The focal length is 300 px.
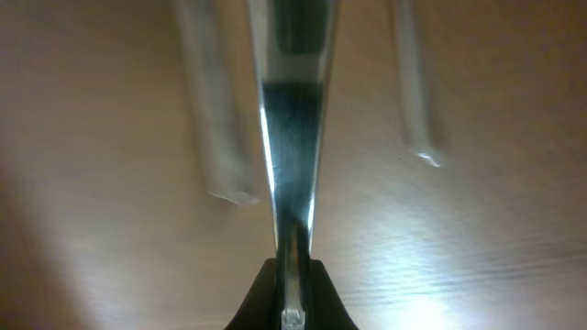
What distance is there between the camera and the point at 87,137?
0.553ft

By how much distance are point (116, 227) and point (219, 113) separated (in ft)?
0.332

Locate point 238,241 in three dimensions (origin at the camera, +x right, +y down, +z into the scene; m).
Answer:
(-0.034, 0.050, 0.192)

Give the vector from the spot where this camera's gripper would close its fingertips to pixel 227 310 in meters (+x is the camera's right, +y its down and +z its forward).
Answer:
(-0.045, 0.069, 0.115)

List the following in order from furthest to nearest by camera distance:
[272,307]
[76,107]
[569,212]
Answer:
1. [569,212]
2. [76,107]
3. [272,307]

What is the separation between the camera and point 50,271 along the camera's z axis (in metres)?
0.197

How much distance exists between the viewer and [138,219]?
18.6cm

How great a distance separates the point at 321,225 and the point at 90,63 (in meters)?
0.160

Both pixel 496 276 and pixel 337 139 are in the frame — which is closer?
pixel 337 139

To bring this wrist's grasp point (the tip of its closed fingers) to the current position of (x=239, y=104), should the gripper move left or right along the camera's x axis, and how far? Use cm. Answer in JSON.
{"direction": "left", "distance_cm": 2.8}

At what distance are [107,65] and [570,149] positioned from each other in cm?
27.0

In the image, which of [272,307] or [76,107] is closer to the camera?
[272,307]

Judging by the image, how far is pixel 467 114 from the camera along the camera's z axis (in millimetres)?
170

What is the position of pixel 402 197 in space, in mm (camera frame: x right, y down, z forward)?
(69, 21, 185)

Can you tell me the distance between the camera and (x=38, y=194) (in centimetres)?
17.9

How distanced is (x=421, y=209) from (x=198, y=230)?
0.142 metres

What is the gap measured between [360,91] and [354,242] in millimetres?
96

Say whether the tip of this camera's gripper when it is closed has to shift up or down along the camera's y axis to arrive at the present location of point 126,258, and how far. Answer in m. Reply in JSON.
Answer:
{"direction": "down", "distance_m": 0.028}

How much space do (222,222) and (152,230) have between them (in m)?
0.045

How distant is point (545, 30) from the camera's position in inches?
6.16

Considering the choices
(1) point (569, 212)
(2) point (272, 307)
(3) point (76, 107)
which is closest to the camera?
(2) point (272, 307)

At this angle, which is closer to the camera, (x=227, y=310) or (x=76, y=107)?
(x=76, y=107)

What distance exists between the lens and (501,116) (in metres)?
0.171

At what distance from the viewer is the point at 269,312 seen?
0.064m

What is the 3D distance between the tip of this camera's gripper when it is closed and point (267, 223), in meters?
0.095

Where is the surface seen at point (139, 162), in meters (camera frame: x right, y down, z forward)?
(-0.089, -0.001, 0.174)

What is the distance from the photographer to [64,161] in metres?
0.173
